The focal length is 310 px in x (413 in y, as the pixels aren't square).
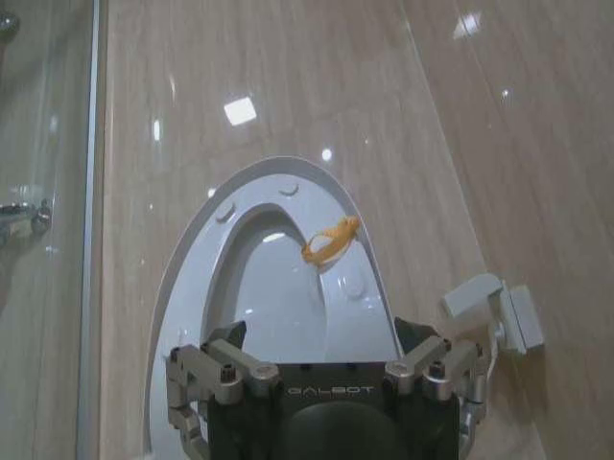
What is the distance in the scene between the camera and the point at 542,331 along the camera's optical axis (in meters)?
0.647

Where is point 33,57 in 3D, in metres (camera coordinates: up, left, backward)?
(0.501, 1.055, -1.175)

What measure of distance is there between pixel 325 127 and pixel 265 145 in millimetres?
208

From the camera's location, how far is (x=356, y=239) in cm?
48.1

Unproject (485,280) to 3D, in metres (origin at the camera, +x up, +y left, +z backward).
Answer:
(-0.072, -0.359, -0.630)

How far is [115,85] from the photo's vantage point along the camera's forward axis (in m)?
1.146

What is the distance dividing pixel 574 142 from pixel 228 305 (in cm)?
59.7

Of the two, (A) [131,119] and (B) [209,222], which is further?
(A) [131,119]

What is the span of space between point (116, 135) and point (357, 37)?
87.6cm

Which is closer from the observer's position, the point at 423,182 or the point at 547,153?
the point at 547,153

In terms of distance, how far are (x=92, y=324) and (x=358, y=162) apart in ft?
2.881

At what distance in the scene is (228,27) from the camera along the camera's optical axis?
1.145 metres

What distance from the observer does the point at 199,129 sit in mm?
1040

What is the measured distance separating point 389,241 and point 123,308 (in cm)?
81.5

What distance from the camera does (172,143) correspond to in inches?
41.11

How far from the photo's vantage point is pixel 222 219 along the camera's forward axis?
0.577m

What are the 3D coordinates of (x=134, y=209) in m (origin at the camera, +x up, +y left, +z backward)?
(0.060, 0.583, -1.027)

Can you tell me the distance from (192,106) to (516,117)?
0.948 meters

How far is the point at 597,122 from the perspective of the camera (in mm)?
440

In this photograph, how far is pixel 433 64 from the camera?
0.932 metres

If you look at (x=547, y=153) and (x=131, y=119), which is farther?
(x=131, y=119)
